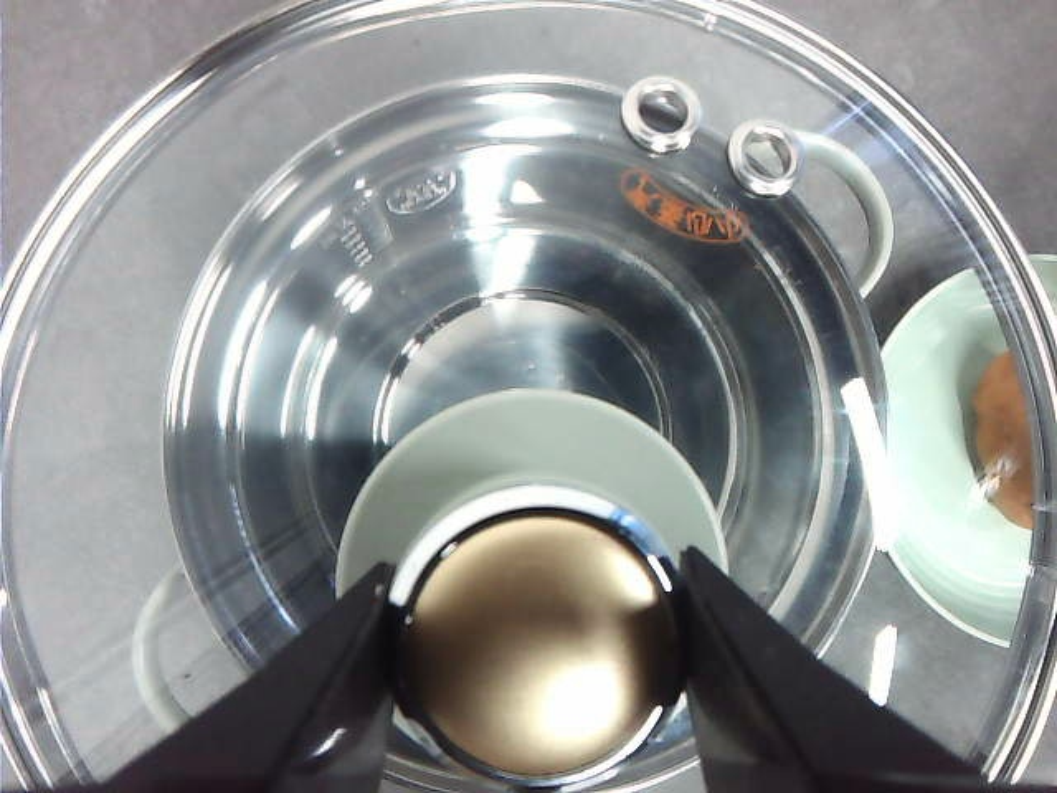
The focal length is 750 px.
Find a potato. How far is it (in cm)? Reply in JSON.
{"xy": [1004, 433], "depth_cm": 38.5}
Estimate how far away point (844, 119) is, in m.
0.163
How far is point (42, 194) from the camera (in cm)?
38.1
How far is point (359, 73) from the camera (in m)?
0.382
